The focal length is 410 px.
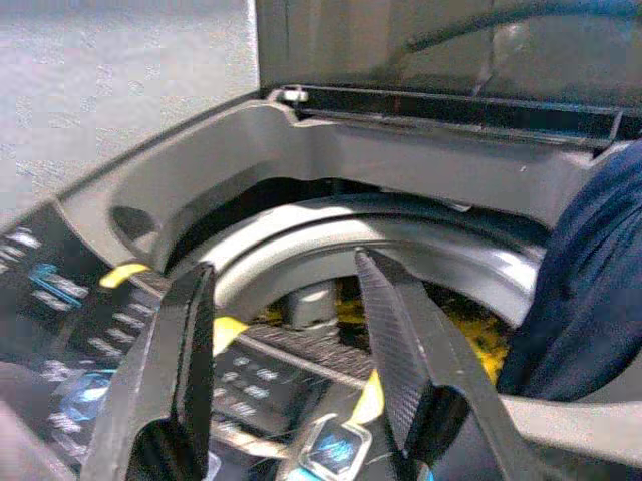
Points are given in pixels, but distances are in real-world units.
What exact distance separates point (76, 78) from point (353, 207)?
367 millimetres

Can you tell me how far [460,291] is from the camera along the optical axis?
19.21 inches

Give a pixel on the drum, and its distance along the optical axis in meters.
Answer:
[400, 251], 0.502 meters

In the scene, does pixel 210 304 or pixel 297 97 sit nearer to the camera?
pixel 210 304

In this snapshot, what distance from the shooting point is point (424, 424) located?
7.2cm

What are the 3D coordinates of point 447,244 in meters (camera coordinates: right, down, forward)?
(0.149, 0.013, 0.470)

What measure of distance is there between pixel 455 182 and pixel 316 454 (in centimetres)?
34.2

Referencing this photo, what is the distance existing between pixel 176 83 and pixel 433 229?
1.409 feet

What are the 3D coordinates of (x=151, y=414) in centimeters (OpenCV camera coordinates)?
(-2.7, 2.9, 6.4)

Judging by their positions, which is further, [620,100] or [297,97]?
[297,97]

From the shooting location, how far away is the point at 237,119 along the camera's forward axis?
0.453m

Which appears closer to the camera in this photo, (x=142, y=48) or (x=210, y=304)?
(x=210, y=304)

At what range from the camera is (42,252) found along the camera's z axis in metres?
0.236

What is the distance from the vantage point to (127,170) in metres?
0.351

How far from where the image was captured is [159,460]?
0.067 metres

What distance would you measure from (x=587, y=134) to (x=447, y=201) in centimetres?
14.5

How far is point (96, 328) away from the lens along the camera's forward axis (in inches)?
7.68

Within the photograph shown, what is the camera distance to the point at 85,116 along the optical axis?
0.519 m
